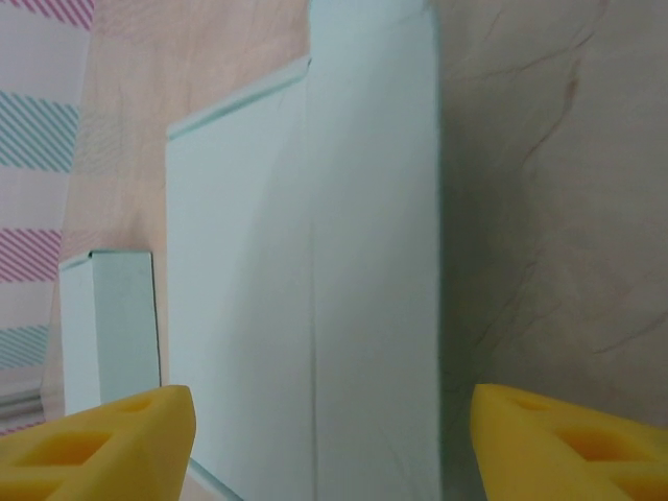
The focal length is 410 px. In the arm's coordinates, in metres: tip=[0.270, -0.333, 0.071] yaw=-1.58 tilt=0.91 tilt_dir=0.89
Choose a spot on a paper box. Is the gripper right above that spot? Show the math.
Paper box: at (314, 261)
Going straight down, the gripper lands at: (366, 395)
Gap right in the picture ≈ -0.017 m
Gap up in the picture ≈ 0.034 m
Picture right, in the arm's axes = (cos(yaw), sin(yaw)) = (cos(-1.58), sin(-1.58)) = (-0.009, -1.000)
Picture up, in the arm's axes = (-sin(yaw), cos(yaw)) = (1.000, -0.009)
Move = gap right × picture right + gap up × picture up = -0.017 × (-0.009, -1.000) + 0.034 × (1.000, -0.009) = (0.034, 0.017) m
New position = tip + move = (0.270, -0.333) + (0.034, 0.017) = (0.304, -0.316) m
Length of the move = √(0.034² + 0.017²) = 0.038 m
Lined up (within 0.02 m)? 0.038 ≥ 0.02, so no
